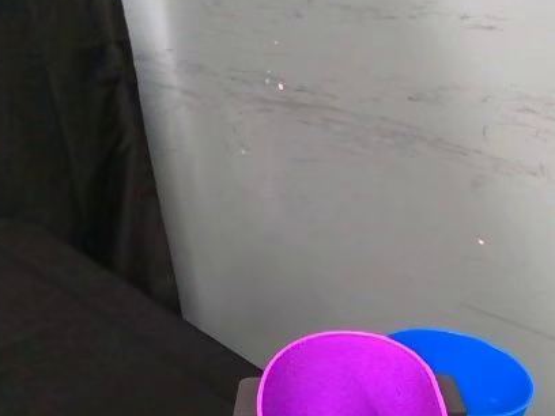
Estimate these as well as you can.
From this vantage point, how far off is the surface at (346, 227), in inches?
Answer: 29.9 in
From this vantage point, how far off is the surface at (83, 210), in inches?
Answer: 35.4 in
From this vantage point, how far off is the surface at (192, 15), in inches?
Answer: 33.8 in
